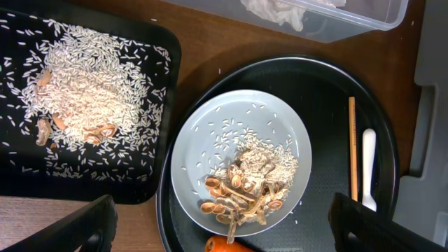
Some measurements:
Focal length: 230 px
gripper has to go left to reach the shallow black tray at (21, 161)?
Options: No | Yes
Yes
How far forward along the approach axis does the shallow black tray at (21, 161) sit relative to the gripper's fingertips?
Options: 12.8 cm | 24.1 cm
12.8 cm
